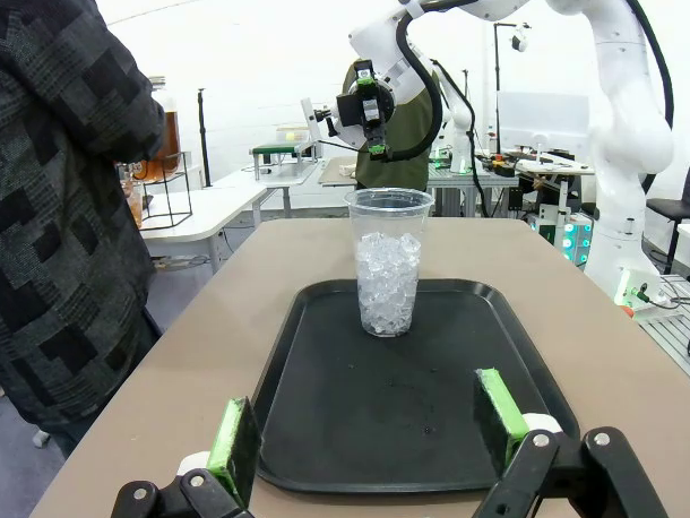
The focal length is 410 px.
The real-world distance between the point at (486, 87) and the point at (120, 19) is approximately 3.70 meters.
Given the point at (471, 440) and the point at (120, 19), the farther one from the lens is the point at (120, 19).
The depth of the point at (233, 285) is 0.59 meters.
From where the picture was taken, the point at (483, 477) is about 0.25 meters away.
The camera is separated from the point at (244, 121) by 3.58 meters.
